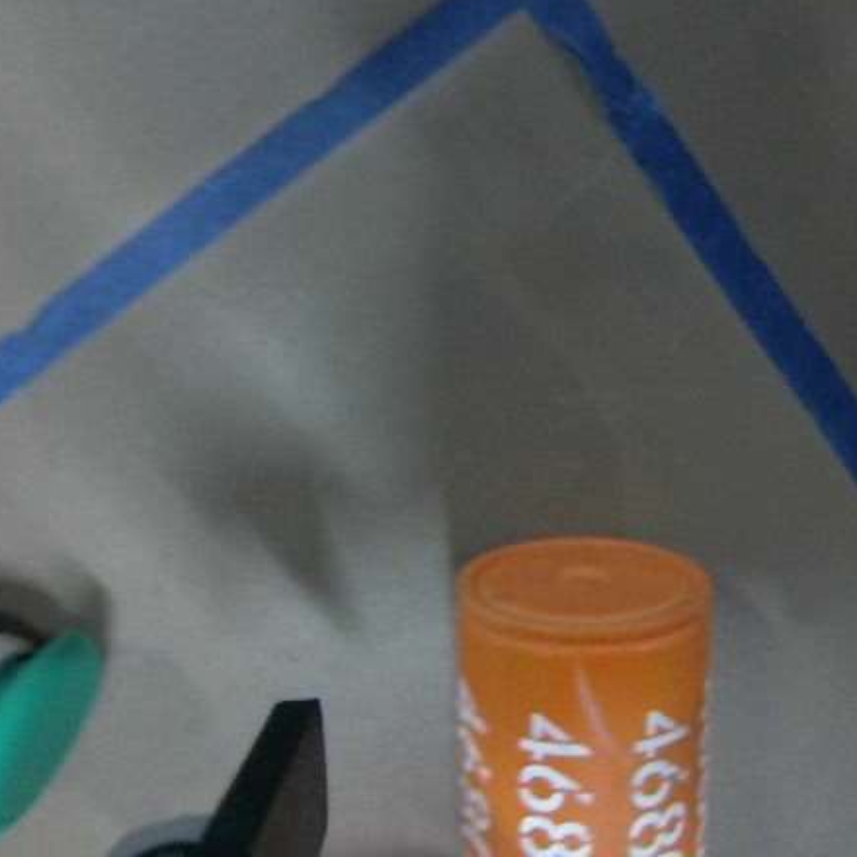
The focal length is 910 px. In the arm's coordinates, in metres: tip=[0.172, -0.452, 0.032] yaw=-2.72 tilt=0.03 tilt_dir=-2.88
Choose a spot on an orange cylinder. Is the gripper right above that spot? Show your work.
Orange cylinder: pixel (580, 703)
Going straight down, the gripper lands at: (593, 716)
Error right in the image ≈ -0.003 m
Error up in the image ≈ 0.006 m
Image right, in the arm's axes = (cos(yaw), sin(yaw)) = (cos(-2.72), sin(-2.72)) = (-0.912, -0.409)
Image up, in the arm's axes = (-sin(yaw), cos(yaw)) = (0.409, -0.912)
Move = error right × image right + error up × image up = -0.003 × (-0.912, -0.409) + 0.006 × (0.409, -0.912) = (0.005, -0.004) m
Goal = tip + move = (0.172, -0.452) + (0.005, -0.004) = (0.177, -0.456) m
Length of the move = √(0.005² + (-0.004)²) = 0.006 m
Lined up (within 0.02 m)? 0.006 < 0.02, so yes
